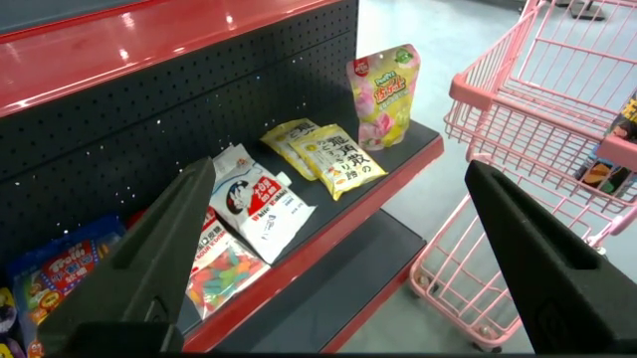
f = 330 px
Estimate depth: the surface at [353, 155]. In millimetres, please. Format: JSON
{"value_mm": 656}
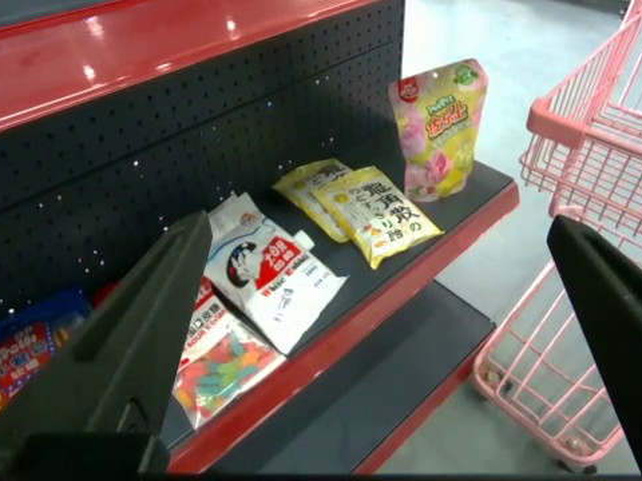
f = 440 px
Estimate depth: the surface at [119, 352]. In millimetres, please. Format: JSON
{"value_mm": 83}
